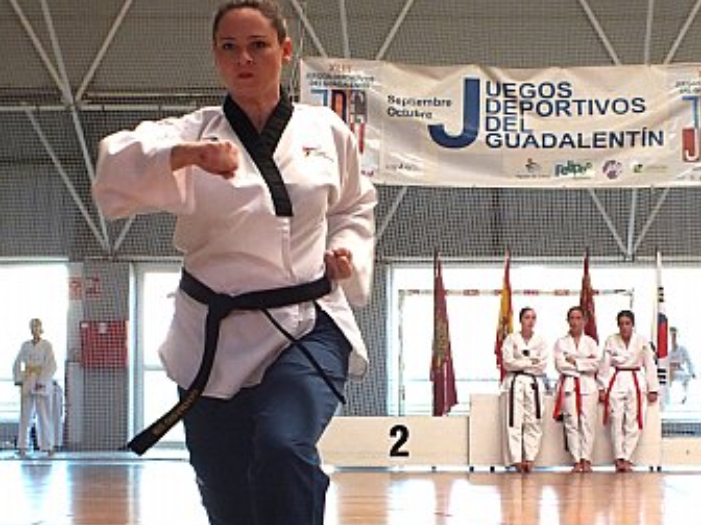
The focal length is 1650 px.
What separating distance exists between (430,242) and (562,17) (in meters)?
3.48

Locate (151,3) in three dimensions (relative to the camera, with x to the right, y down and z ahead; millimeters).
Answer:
(-2476, -3223, 20802)

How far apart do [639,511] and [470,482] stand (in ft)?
13.4

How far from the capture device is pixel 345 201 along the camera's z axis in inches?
168

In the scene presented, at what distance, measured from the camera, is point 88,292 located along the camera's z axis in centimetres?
2253

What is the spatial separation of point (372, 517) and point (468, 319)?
14.1m

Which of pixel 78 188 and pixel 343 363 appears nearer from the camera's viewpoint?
pixel 343 363

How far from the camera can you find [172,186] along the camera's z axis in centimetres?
388

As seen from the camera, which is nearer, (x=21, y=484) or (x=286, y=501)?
(x=286, y=501)

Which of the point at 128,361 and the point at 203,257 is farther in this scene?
the point at 128,361

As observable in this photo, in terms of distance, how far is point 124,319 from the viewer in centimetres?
2220

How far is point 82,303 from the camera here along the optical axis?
22529 mm

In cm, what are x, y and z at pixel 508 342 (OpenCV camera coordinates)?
(159, 81, 1665)

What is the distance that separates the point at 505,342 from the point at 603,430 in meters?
1.41

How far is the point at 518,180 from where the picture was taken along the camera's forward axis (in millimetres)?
16434

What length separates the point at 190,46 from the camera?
2097cm

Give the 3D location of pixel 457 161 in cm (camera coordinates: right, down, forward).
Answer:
(107, -100, 1645)

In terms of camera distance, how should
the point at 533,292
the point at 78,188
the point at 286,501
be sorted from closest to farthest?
1. the point at 286,501
2. the point at 533,292
3. the point at 78,188

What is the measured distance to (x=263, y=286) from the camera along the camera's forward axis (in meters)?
4.06

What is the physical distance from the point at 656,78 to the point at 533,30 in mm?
4425

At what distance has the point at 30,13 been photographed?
20834 mm

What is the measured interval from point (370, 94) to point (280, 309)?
41.2ft

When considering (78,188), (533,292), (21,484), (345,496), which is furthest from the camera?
(78,188)
